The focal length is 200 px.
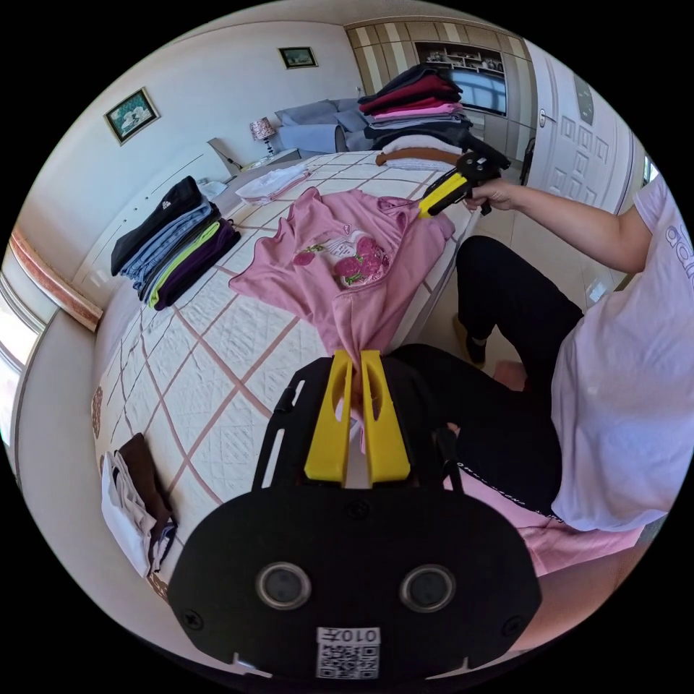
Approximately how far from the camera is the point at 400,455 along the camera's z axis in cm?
6.6

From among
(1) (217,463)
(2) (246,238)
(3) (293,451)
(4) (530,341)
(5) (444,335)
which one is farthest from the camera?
(5) (444,335)

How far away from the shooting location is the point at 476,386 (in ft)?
0.875

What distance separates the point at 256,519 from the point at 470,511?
6.1cm

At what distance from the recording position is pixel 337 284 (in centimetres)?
33.5

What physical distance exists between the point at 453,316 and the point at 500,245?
582 mm

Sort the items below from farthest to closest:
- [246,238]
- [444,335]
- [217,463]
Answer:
[444,335] > [246,238] > [217,463]

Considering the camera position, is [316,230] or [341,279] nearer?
[341,279]

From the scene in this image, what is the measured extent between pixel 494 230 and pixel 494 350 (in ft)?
3.673

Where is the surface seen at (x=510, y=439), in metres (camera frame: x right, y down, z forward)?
(0.237, 0.126, 0.226)

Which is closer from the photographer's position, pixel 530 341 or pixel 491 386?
pixel 491 386

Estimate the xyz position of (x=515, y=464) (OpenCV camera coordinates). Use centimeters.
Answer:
(24.4, 16.2, 21.0)

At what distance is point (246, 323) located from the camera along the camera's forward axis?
36.2 cm

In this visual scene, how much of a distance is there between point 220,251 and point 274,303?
1.314 feet

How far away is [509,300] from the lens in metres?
0.367

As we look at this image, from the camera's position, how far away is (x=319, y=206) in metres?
0.480

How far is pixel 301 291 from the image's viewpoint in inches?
13.93

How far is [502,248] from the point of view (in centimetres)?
36.4

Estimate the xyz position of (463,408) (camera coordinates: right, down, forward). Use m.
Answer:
(0.162, 0.077, 0.256)

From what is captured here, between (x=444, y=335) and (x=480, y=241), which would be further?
(x=444, y=335)

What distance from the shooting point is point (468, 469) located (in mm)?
242

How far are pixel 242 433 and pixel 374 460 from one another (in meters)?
0.287

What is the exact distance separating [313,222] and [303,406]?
52.9 centimetres
